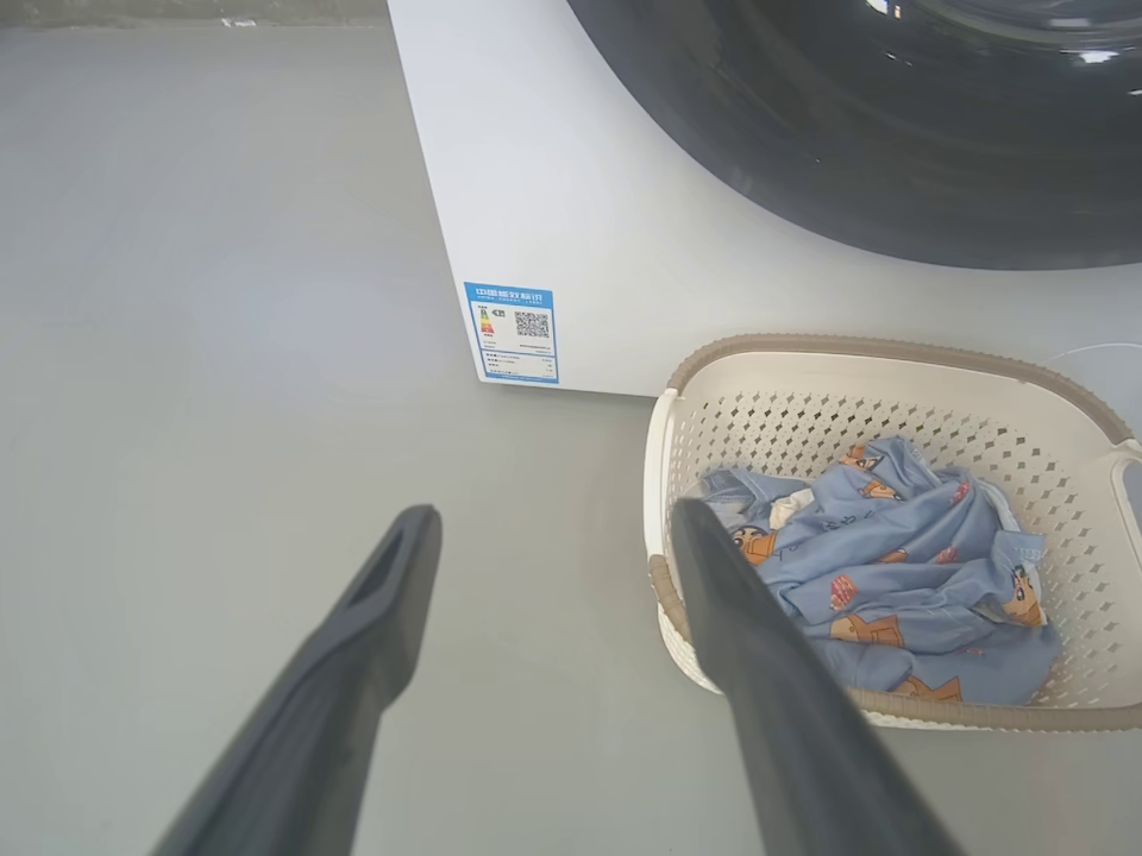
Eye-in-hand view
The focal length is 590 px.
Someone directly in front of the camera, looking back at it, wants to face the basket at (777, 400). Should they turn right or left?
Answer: left
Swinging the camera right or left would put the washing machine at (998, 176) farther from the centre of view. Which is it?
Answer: left
